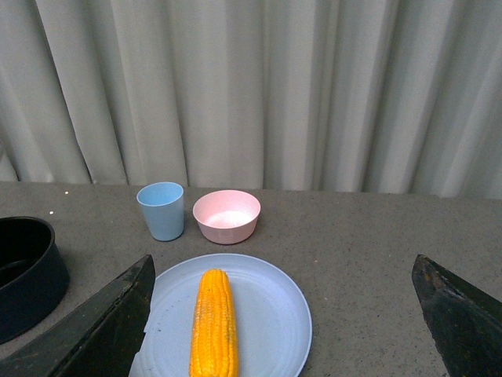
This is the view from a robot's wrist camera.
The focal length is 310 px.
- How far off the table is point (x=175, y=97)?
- Its height is 203 mm.
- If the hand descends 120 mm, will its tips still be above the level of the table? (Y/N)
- Y
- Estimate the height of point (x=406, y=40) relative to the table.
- It's 304 mm up.
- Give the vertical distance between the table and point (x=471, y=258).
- Its height is 0 mm.
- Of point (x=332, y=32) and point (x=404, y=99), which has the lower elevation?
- Point (x=404, y=99) is lower.
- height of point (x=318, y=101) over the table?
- Its height is 195 mm.
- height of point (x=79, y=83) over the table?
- It's 236 mm up.
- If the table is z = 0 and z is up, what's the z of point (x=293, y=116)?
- Its height is 166 mm.
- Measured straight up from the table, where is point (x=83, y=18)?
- It's 343 mm up.
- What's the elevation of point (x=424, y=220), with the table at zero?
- It's 0 mm up.
